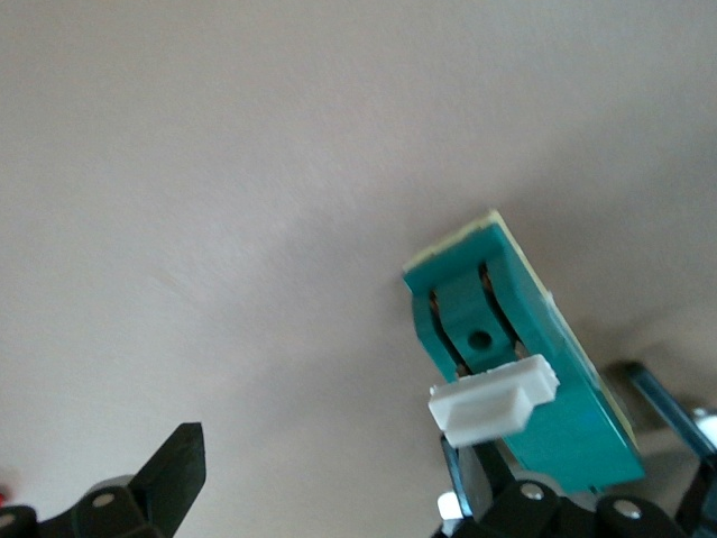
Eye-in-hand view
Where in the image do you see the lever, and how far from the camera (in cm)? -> column 492, row 407, 14cm
